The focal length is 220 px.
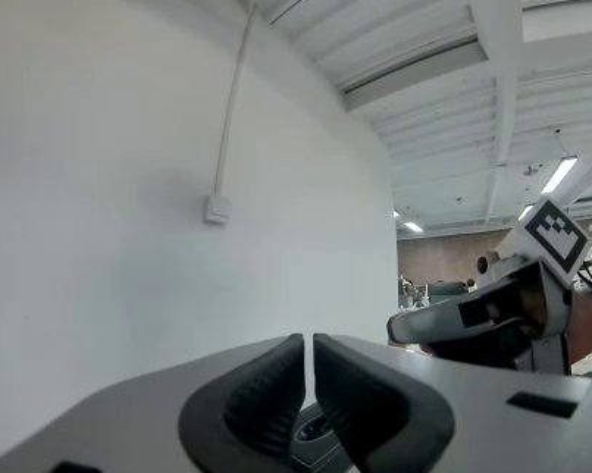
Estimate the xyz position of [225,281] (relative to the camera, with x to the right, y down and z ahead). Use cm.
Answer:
(-23.9, 15.3, 72.9)

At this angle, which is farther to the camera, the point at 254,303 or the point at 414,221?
the point at 414,221

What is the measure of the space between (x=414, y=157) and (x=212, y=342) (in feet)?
9.702

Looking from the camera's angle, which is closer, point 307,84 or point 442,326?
point 442,326

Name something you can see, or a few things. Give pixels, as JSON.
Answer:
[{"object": "white wall", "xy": [53, 178]}]

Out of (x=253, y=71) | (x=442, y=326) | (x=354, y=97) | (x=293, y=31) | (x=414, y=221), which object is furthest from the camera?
(x=414, y=221)

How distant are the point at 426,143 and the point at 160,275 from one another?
277.9 cm

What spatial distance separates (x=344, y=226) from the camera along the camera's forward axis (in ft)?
4.545

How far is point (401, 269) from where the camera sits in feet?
20.251

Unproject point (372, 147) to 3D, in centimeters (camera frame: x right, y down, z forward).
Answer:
(73.3, -85.6, 196.5)

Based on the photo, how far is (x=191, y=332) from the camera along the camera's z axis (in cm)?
61.9

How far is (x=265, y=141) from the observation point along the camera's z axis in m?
0.929

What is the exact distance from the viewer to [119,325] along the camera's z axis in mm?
472

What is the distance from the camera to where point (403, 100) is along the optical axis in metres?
1.638

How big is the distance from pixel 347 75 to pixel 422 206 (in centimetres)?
373.7

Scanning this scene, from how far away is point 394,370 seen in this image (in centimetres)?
6.8

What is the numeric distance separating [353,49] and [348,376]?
1802 mm

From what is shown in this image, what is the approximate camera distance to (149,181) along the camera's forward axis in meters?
0.564
